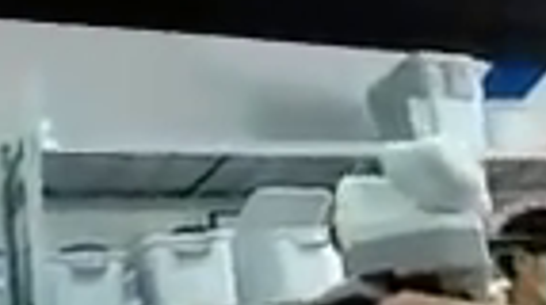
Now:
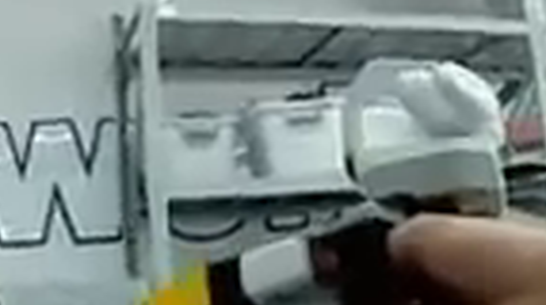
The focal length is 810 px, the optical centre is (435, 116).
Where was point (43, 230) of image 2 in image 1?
out of view
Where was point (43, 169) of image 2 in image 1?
out of view
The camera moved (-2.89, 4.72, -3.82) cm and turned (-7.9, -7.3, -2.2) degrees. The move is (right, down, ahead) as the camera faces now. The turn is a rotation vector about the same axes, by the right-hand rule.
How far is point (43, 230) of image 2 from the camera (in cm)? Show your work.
Match in image 1: out of view, so can't triangulate
Depth ≈ 263.7 cm
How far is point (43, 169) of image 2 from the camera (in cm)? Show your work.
Match in image 1: out of view, so can't triangulate
Depth ≈ 268.4 cm
